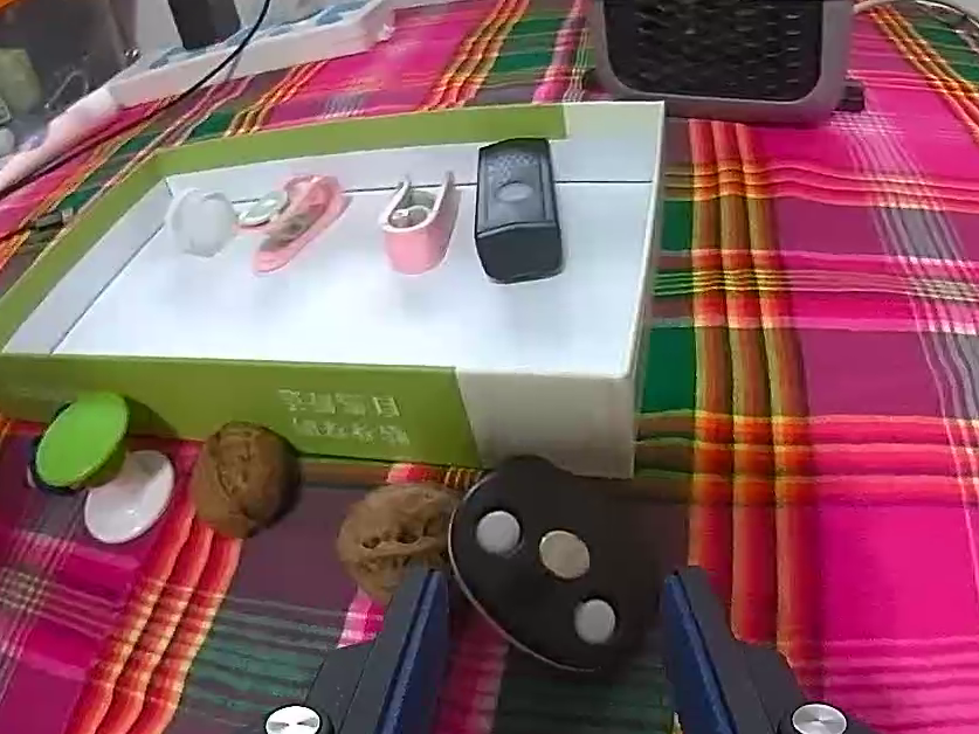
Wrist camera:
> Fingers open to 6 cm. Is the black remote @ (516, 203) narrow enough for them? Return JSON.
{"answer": true}
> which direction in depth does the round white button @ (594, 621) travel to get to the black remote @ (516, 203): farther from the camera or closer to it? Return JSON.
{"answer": "farther"}
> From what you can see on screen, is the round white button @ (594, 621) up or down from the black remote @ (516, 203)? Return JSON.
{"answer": "down"}
